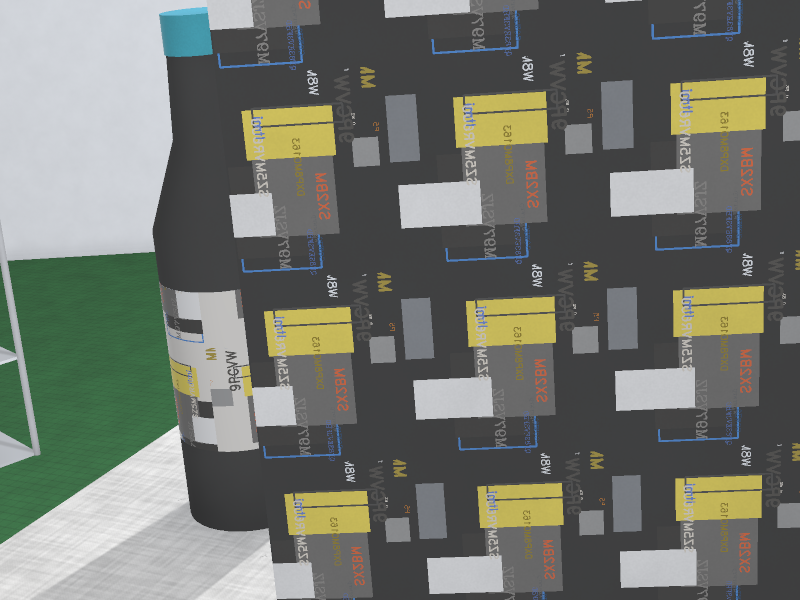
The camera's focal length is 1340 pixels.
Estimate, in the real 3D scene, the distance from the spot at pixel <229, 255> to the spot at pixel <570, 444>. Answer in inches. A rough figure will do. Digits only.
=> 8
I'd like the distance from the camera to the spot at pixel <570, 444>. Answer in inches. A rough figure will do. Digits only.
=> 17
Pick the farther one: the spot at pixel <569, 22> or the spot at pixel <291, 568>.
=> spot at pixel <291, 568>
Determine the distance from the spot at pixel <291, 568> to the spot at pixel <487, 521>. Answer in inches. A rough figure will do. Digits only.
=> 3
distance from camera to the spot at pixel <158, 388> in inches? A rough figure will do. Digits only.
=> 109
